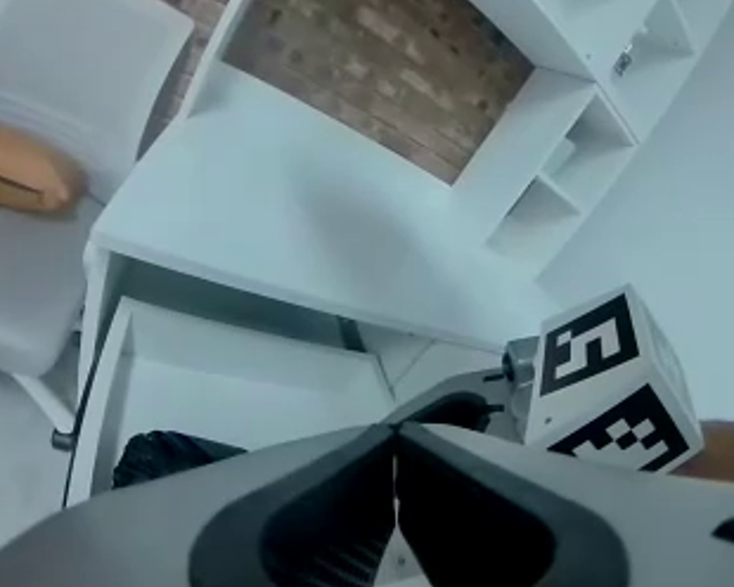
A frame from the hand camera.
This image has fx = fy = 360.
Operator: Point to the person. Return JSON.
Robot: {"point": null}
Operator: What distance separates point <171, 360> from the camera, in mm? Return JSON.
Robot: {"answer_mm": 415}
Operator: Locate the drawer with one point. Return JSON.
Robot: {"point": [230, 363]}
